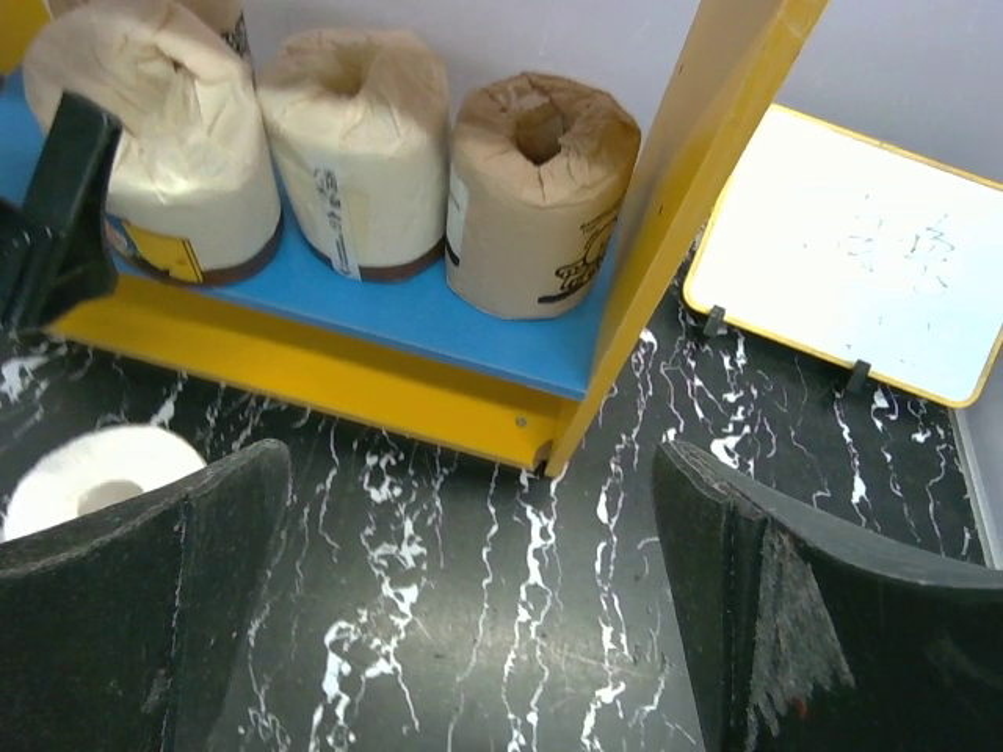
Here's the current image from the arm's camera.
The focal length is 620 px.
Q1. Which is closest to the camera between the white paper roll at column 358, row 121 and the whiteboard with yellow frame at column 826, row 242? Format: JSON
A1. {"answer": "white paper roll"}

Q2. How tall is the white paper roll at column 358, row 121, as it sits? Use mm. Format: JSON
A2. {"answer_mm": 268}

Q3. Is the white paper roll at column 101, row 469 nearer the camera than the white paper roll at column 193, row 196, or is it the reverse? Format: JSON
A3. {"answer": "white paper roll at column 193, row 196"}

